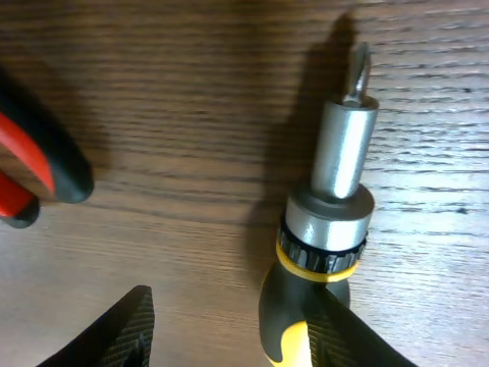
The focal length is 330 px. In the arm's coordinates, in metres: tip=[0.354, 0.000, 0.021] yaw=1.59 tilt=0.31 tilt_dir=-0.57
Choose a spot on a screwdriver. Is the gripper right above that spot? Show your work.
Screwdriver: pixel (329, 204)
Spot straight below the gripper: (244, 224)
Offset right in the picture ≈ 0.024 m
Offset up in the picture ≈ 0.030 m
Picture right, in the arm's axes = (cos(yaw), sin(yaw)) = (cos(1.59), sin(1.59)) = (-0.019, 1.000)
Picture up, in the arm's axes = (-sin(yaw), cos(yaw)) = (-1.000, -0.019)
Move = offset right × picture right + offset up × picture up = 0.024 × (-0.019, 1.000) + 0.030 × (-1.000, -0.019) = (-0.030, 0.023) m
Target = tip + move = (0.354, 0.000) + (-0.030, 0.023) = (0.324, 0.023) m
Distance to move = √((-0.030)² + 0.023²) = 0.038 m
Lined up (within 0.02 m)? 0.038 ≥ 0.02, so no
